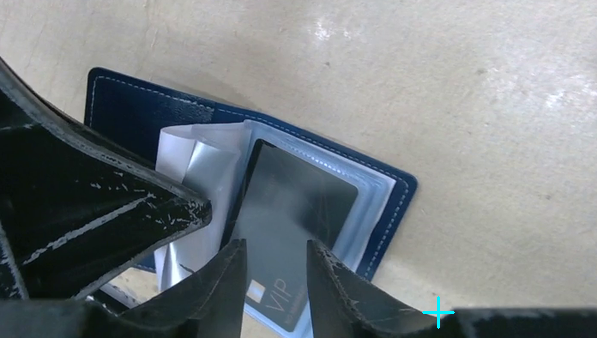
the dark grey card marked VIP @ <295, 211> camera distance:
175 mm
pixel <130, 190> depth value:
133 mm
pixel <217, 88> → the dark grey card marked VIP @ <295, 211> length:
74 mm
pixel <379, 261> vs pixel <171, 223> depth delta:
26 mm
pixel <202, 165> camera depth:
156 mm
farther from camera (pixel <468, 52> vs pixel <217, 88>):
pixel <217, 88>
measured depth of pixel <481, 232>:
162 mm
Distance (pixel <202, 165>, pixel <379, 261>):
93 mm
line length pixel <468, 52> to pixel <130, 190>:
139 mm
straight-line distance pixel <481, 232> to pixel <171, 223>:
131 mm
